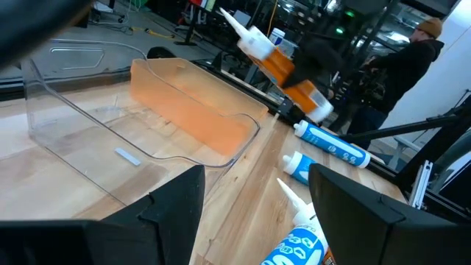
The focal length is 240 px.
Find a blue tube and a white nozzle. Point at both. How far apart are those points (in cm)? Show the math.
Blue tube: pixel (311, 133), depth ≈ 66.5 cm
White nozzle: pixel (299, 205), depth ≈ 34.9 cm
Gap in the image plane ≈ 15.8 cm
Depth gap = 66.5 − 34.9 = 31.6 cm
Total distance = √(gap in the image plane² + depth gap²) = √(15.8² + 31.6²) = 35.3 cm
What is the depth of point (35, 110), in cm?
30.8
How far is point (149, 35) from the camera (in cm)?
361.3
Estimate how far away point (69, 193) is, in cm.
24.7
